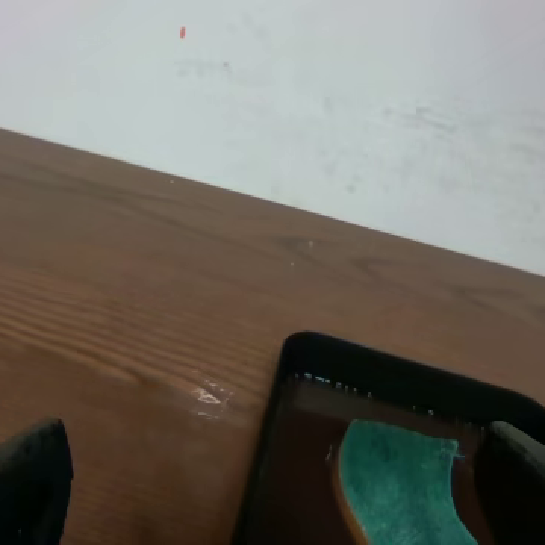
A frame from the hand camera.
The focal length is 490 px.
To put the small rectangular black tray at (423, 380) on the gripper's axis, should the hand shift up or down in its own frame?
Down.
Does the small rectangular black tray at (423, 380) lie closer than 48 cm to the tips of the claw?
Yes.
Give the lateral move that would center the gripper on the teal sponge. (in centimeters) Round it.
Right: 7 cm.
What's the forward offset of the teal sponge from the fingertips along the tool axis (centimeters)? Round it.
12 cm.
